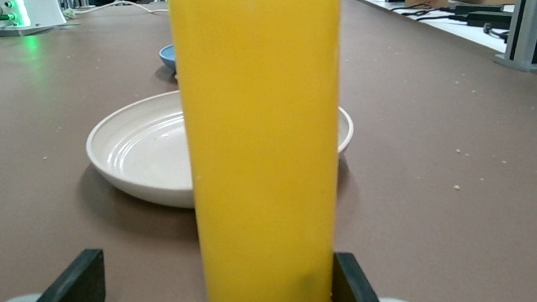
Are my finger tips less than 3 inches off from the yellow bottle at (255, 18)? nope
